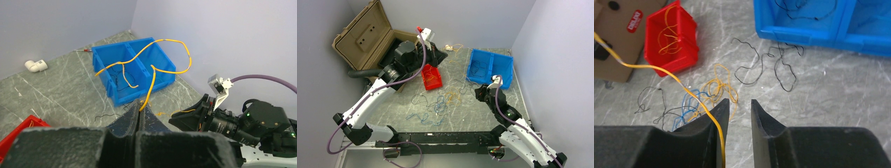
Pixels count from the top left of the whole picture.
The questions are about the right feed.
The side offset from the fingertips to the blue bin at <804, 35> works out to 11.5 centimetres to the right.
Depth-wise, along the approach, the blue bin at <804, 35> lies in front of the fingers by 16.9 centimetres.
